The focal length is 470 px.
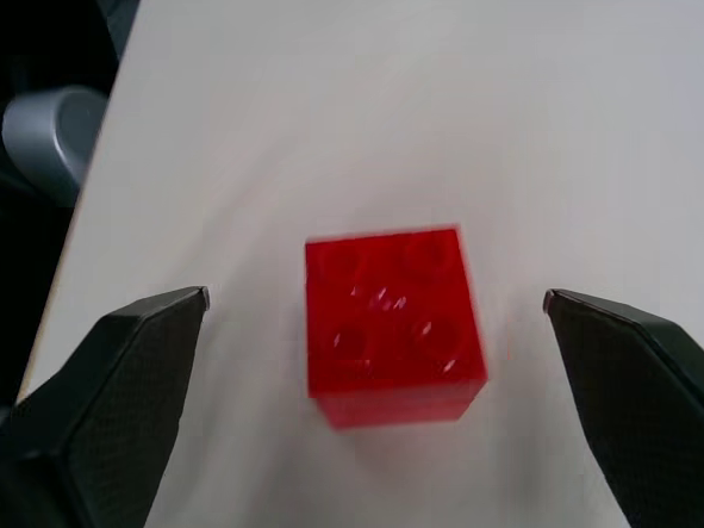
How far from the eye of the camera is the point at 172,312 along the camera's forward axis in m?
0.082

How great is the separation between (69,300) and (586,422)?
0.440 feet

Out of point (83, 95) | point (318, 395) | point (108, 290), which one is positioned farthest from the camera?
point (83, 95)

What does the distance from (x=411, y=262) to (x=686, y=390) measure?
0.047 m

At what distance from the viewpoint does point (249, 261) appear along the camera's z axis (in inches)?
5.30

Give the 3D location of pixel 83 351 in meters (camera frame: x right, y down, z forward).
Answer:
(-0.037, 0.012, 0.065)

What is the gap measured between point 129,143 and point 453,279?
131 mm

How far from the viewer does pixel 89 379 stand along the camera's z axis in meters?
0.060

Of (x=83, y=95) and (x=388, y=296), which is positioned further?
(x=83, y=95)

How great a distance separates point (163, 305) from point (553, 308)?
7.5 centimetres

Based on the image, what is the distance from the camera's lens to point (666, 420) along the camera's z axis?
0.063 metres

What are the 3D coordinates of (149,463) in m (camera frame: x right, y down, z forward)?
(-0.031, 0.030, 0.071)

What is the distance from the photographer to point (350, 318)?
0.289 ft

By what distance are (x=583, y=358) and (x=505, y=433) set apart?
2.8 cm

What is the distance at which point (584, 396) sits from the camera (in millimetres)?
85

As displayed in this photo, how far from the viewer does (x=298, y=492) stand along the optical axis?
0.342 feet

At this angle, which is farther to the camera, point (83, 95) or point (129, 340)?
point (83, 95)

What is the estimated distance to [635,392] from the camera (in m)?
0.070

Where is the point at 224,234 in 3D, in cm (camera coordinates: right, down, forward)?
(-3.8, -0.9, 14.1)

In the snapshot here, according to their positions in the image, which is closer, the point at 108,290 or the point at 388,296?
the point at 388,296

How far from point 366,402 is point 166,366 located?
0.037m

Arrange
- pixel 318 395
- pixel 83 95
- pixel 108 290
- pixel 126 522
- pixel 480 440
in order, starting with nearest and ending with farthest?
1. pixel 126 522
2. pixel 318 395
3. pixel 480 440
4. pixel 108 290
5. pixel 83 95

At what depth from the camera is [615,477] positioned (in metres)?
0.075
